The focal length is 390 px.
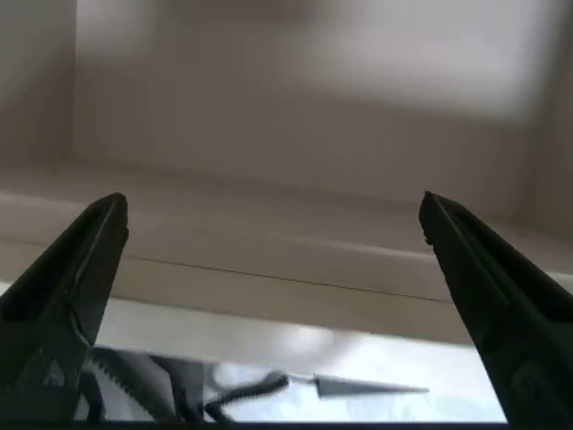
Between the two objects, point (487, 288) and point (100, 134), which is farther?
point (100, 134)

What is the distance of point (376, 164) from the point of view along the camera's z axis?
28.5cm

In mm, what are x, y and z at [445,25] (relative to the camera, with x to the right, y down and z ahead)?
(109, -131, 278)

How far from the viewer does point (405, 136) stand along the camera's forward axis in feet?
0.95

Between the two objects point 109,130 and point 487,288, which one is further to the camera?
point 109,130

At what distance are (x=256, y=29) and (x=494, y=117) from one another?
7.18 inches

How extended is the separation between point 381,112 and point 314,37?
71 mm

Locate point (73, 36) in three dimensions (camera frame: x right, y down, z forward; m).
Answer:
(-0.147, -0.124, 0.254)

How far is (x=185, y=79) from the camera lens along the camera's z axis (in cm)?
27.1

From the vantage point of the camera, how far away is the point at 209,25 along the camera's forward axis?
0.27 metres

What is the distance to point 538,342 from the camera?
8.0 centimetres

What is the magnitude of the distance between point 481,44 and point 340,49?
96 mm

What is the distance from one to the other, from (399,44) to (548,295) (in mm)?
237

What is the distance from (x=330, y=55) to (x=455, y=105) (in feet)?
0.32

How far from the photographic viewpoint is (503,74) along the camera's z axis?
0.29 meters

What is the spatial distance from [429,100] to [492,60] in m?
0.05

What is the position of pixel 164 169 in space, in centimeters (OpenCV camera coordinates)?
(-8.8, -3.3, 27.2)

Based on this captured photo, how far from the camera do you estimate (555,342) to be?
7.7 centimetres

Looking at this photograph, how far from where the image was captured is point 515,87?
0.29 m

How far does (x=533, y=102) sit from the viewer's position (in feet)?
0.94

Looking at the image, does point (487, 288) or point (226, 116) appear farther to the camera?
point (226, 116)
